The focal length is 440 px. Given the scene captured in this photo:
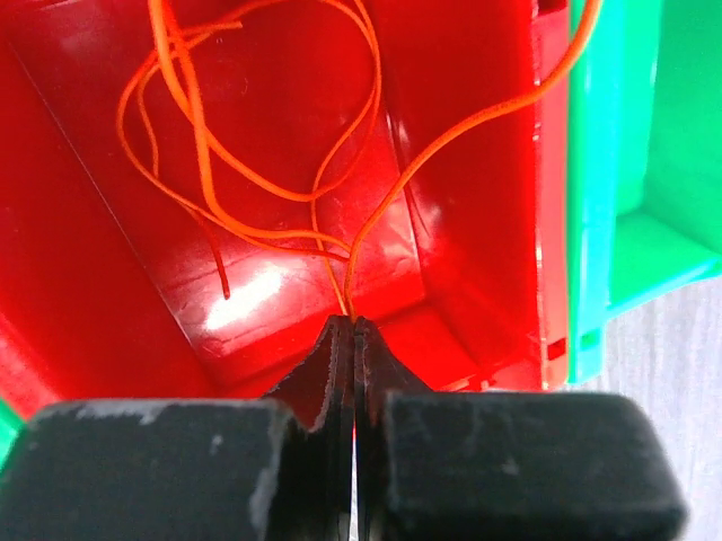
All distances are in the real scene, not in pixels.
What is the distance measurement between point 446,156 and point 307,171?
0.165ft

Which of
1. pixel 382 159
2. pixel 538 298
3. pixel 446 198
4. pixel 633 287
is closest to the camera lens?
pixel 538 298

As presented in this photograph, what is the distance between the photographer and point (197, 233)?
0.152 meters

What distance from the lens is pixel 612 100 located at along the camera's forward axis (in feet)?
0.299

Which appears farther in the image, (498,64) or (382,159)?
(382,159)

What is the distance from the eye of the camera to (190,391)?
0.499 ft

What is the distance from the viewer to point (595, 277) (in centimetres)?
11.3

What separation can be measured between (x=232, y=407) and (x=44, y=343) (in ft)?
0.226

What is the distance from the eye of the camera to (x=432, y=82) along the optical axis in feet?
0.389

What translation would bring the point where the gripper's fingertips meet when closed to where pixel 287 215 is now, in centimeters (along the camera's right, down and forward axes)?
(-2.4, -3.9, 1.0)

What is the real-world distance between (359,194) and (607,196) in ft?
0.281

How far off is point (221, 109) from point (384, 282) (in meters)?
0.091

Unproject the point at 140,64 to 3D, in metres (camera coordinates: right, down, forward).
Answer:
(-0.063, -0.059, 0.124)

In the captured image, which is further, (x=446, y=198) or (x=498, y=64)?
(x=446, y=198)

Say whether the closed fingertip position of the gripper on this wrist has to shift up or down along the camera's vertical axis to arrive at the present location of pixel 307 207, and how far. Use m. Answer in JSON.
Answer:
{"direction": "up", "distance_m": 0.042}

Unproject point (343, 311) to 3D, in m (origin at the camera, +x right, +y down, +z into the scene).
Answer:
(-0.008, 0.016, 0.187)

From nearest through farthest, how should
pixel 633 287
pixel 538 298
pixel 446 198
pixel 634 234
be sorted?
pixel 538 298 → pixel 446 198 → pixel 633 287 → pixel 634 234

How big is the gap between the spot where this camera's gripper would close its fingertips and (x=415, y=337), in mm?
47

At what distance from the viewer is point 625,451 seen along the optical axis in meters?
0.032

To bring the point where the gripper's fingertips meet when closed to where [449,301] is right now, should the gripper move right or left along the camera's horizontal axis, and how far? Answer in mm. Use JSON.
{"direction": "right", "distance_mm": 37}

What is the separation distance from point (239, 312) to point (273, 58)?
0.092 m

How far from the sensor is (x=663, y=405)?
329mm

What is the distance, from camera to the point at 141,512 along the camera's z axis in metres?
0.029

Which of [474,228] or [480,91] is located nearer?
[480,91]

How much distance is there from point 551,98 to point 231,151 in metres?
0.097

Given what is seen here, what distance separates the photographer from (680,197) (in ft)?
0.635

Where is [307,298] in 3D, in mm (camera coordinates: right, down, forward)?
(-22, 10, 179)
